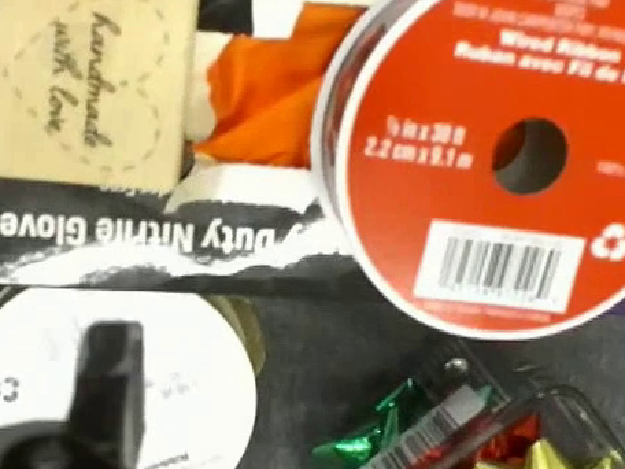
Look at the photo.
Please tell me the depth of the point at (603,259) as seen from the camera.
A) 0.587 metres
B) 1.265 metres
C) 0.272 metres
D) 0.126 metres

C)

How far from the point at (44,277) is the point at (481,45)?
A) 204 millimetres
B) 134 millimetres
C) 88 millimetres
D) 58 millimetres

B)

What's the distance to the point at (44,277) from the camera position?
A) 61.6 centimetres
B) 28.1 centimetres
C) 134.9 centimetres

B)

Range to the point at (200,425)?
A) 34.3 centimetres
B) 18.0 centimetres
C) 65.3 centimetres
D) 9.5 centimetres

A)

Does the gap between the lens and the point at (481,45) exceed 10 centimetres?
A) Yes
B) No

A)

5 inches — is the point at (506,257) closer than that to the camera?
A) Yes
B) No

B)

